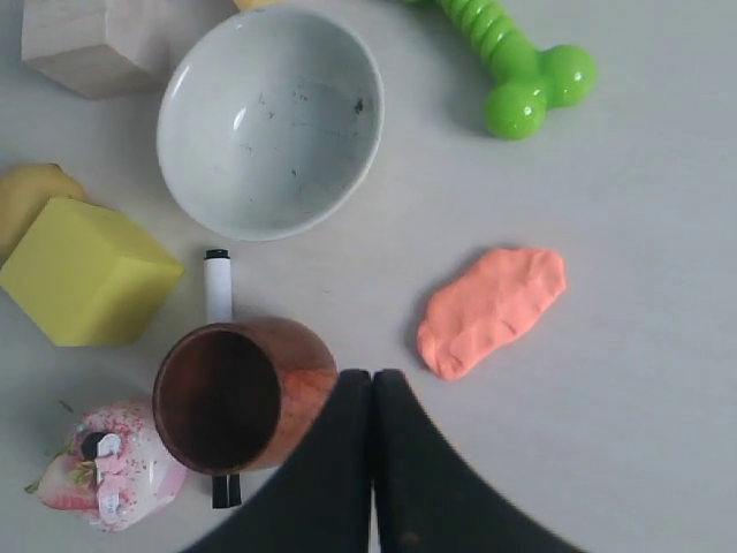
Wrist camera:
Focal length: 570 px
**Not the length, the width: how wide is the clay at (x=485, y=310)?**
4.1 cm.

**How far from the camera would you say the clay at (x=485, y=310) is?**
29.1 cm.

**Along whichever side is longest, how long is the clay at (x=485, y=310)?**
8.6 cm.

